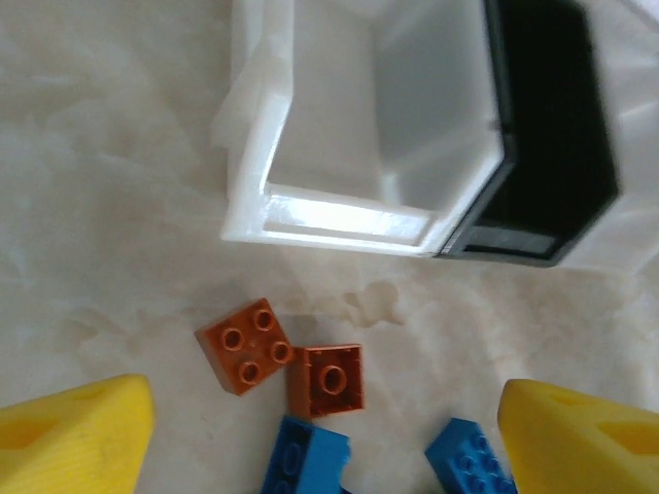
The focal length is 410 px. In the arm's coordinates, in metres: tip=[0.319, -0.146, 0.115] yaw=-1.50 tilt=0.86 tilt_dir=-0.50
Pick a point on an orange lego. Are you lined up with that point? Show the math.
Orange lego: pixel (245, 347)
Going straight down, the gripper lands at: (199, 373)
Error right in the picture ≈ 0.014 m
Error up in the picture ≈ 0.011 m
Picture right, in the arm's axes = (cos(yaw), sin(yaw)) = (cos(-1.50), sin(-1.50)) = (0.071, -0.997)
Picture up, in the arm's axes = (-sin(yaw), cos(yaw)) = (0.997, 0.071)
Move = error right × picture right + error up × picture up = 0.014 × (0.071, -0.997) + 0.011 × (0.997, 0.071) = (0.012, -0.013) m
New position = tip + move = (0.319, -0.146) + (0.012, -0.013) = (0.331, -0.159) m
Distance to move = √(0.012² + (-0.013)²) = 0.018 m
Lined up (within 0.02 m)? 0.018 < 0.02, so yes
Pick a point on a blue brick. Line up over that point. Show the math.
Blue brick: pixel (310, 457)
Going straight down, the gripper lands at: (199, 373)
Error right in the picture ≈ 0.040 m
Error up in the picture ≈ -0.034 m
Picture right, in the arm's axes = (cos(yaw), sin(yaw)) = (cos(-1.50), sin(-1.50)) = (0.071, -0.997)
Picture up, in the arm's axes = (-sin(yaw), cos(yaw)) = (0.997, 0.071)
Move = error right × picture right + error up × picture up = 0.040 × (0.071, -0.997) + (-0.034) × (0.997, 0.071) = (-0.031, -0.042) m
New position = tip + move = (0.319, -0.146) + (-0.031, -0.042) = (0.288, -0.188) m
Distance to move = √((-0.031)² + (-0.042)²) = 0.052 m
Lined up before the move (within 0.02 m)? 0.052 ≥ 0.02, so no
